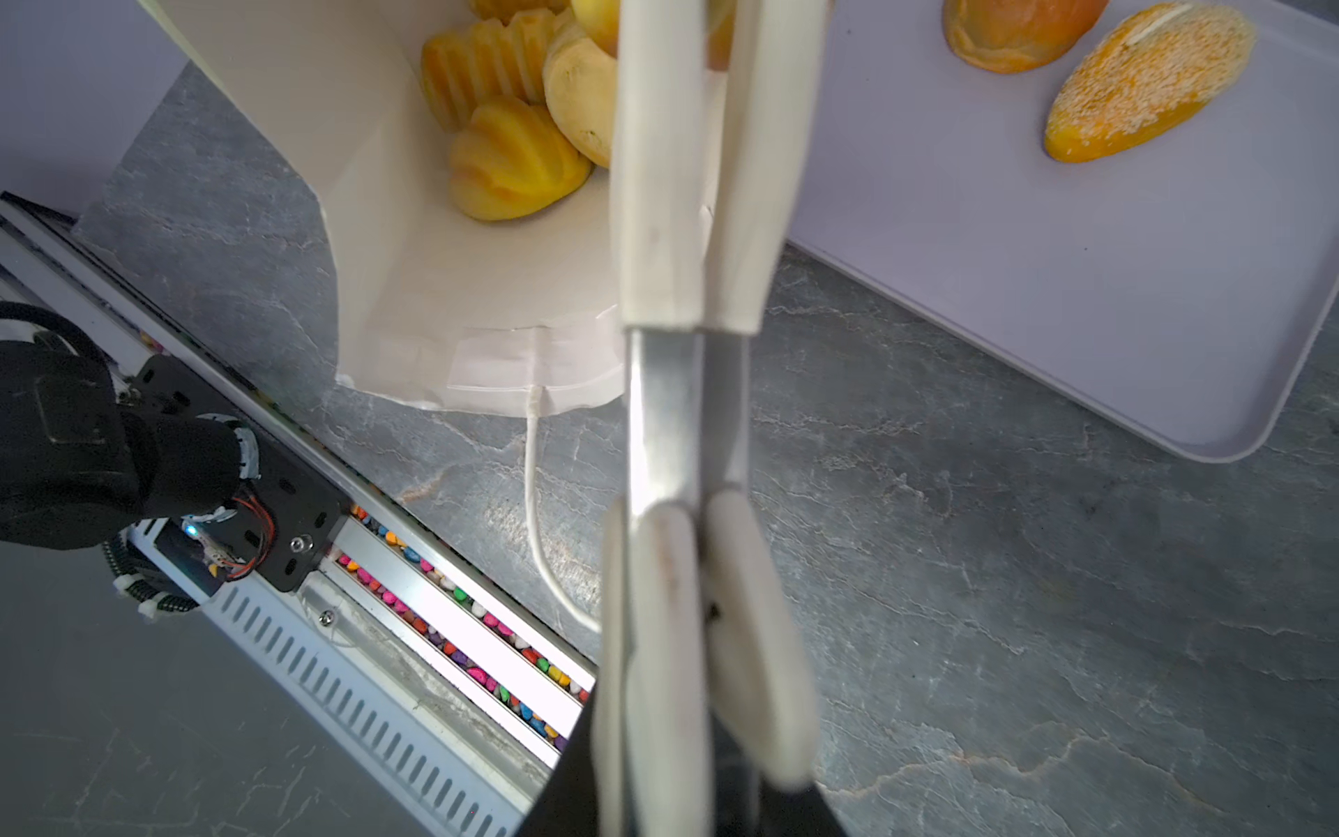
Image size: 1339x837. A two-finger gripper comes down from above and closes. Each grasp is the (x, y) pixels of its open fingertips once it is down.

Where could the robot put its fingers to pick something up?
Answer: [[519, 557], [561, 542]]

